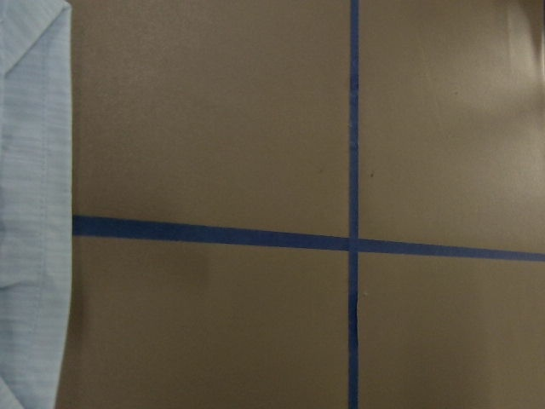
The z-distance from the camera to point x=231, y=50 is 0.25 meters.
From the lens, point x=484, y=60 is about 0.46 meters away.
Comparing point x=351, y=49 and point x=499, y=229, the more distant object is point x=499, y=229.
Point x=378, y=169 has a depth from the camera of 0.33 meters.
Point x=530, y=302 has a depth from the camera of 0.46 meters.
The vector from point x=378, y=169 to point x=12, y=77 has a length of 0.26 meters.
